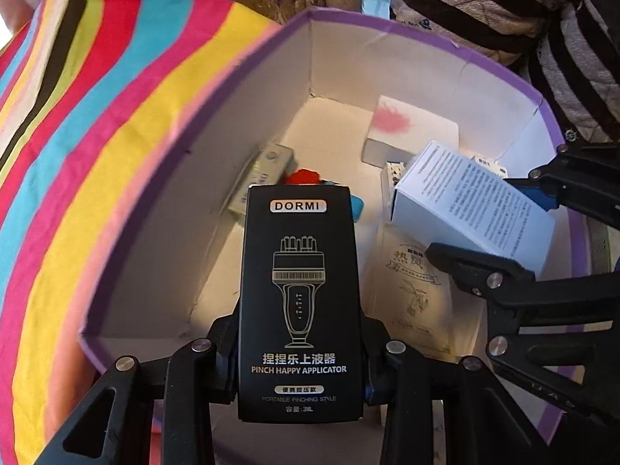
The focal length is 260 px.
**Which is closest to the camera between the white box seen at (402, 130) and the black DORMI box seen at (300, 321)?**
black DORMI box

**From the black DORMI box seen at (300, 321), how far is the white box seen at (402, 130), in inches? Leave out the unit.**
8.2

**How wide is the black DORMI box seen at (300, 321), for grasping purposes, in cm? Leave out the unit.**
3.8

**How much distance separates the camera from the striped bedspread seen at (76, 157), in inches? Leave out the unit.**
5.5

